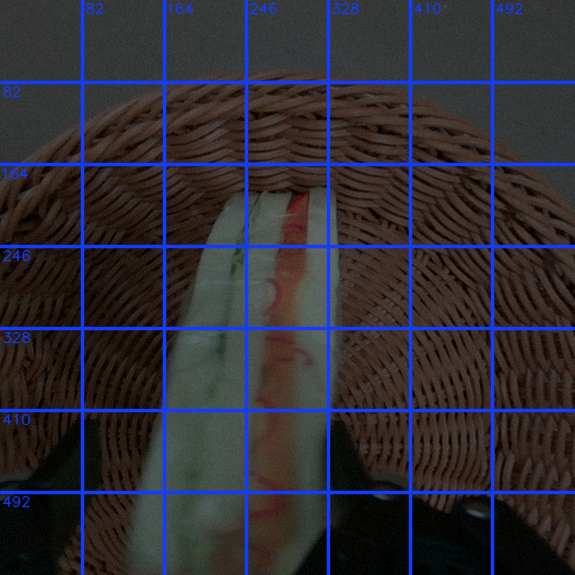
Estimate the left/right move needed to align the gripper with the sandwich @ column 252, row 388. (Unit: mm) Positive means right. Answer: 13
